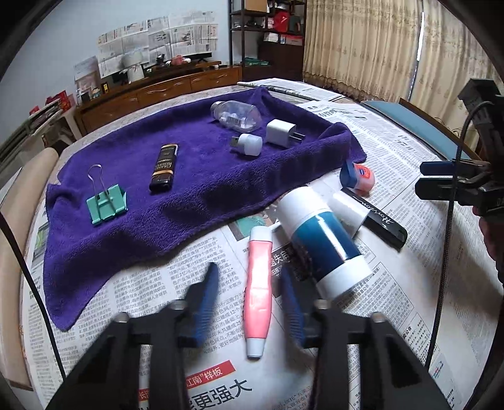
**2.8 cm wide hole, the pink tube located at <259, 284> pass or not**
Yep

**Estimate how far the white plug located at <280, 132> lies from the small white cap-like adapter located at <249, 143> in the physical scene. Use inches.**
1.8 in

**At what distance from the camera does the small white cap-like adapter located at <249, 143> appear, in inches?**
7.6 in

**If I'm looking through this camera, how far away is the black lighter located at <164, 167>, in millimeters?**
182 mm

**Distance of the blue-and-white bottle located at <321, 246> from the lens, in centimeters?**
10.3 cm

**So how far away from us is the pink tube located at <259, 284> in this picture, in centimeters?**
11.3 cm

